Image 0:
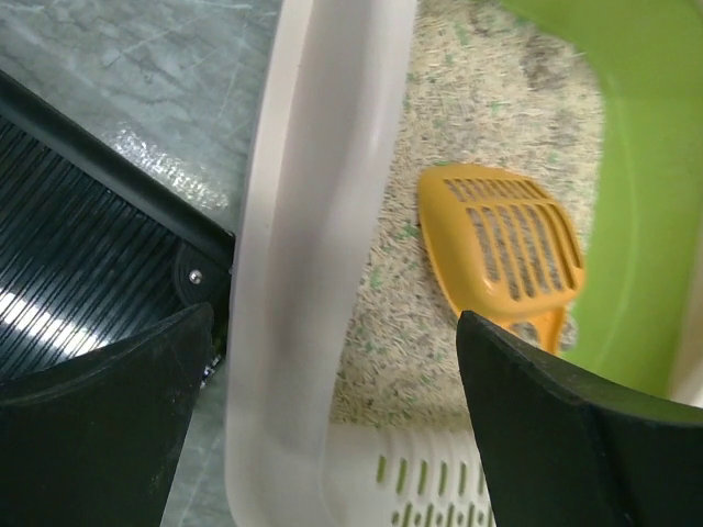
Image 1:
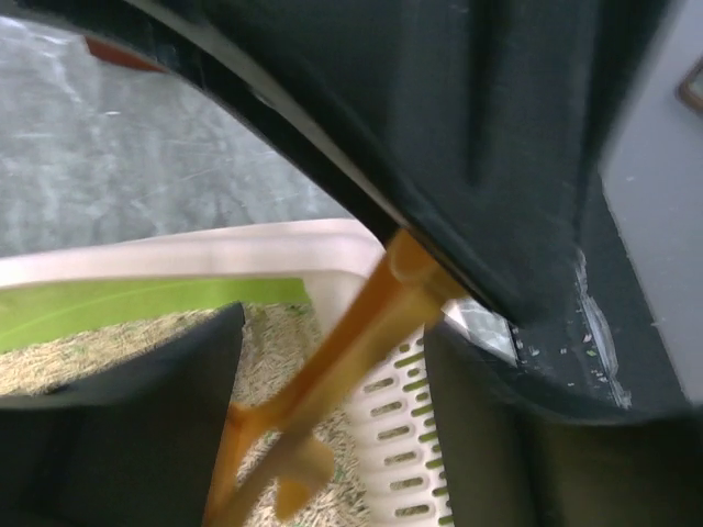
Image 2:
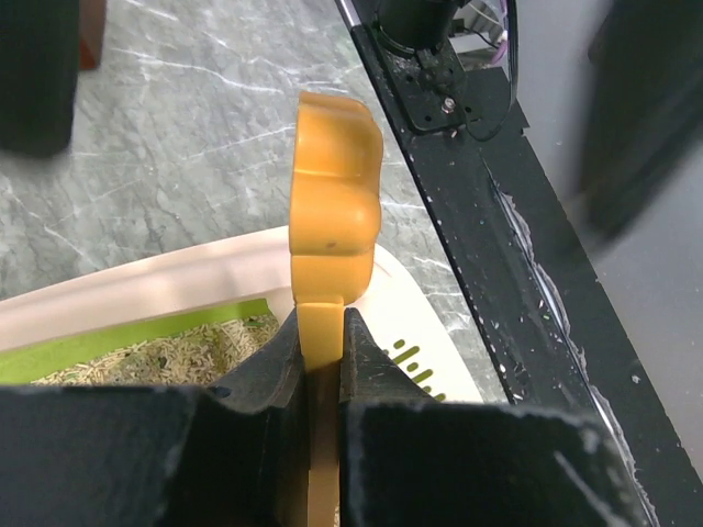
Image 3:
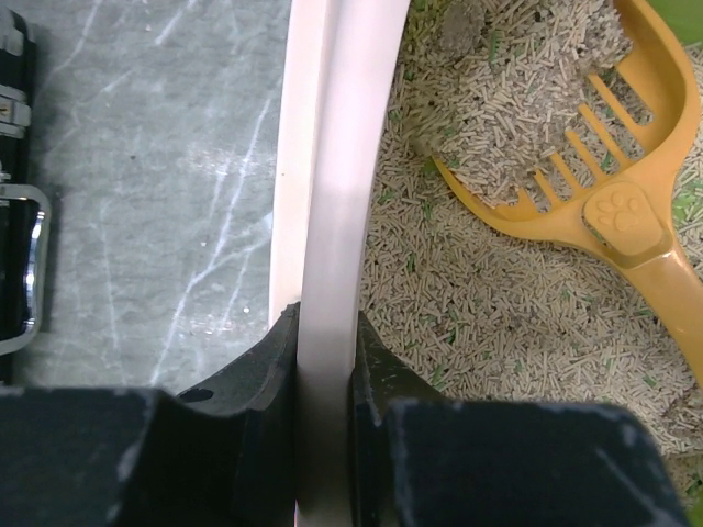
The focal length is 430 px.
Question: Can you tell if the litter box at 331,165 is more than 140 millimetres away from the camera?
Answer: No.

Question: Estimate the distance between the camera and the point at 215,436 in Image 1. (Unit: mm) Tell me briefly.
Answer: The depth is 121 millimetres.

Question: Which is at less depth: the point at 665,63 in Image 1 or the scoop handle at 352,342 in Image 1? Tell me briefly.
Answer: the scoop handle at 352,342 in Image 1

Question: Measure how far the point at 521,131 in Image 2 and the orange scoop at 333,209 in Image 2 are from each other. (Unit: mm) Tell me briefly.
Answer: About 357 millimetres, straight-line.

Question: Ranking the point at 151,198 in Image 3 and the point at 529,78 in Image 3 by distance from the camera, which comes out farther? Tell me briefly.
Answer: The point at 151,198 in Image 3 is farther.

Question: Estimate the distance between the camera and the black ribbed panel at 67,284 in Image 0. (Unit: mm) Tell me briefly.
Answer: 179 millimetres.

